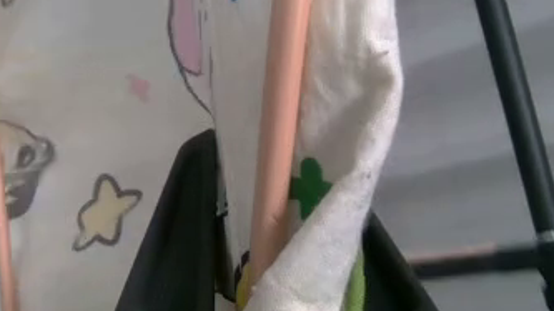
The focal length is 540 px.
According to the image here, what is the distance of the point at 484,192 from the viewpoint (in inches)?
41.48

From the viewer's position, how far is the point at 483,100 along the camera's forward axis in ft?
3.39

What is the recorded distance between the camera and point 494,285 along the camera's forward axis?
1.05 meters

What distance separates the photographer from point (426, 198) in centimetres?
110.4

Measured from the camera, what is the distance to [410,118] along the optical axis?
109.9 centimetres

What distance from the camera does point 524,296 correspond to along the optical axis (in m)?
1.04

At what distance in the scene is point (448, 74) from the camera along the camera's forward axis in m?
1.06
